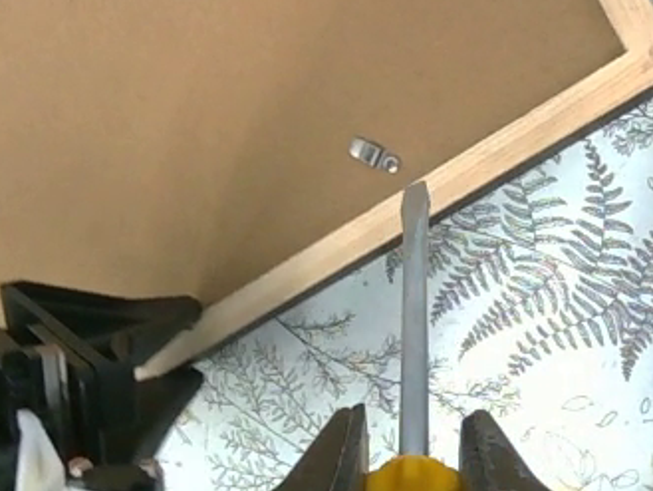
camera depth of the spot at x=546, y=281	331 millimeters
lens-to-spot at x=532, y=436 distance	332 millimeters
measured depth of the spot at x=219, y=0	386 millimeters
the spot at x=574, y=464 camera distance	325 millimeters
